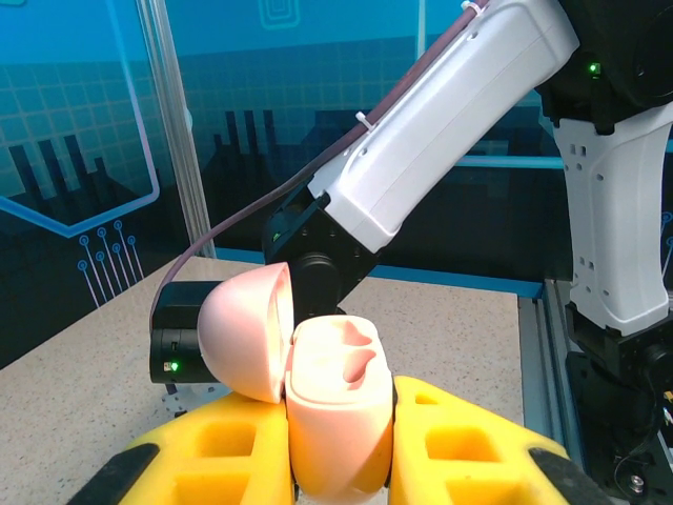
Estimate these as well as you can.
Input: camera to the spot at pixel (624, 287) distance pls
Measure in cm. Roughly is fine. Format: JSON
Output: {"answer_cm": 34}
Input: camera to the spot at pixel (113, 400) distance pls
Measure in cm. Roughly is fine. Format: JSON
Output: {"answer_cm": 52}
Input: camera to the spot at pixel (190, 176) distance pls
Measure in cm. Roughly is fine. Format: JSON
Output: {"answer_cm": 89}
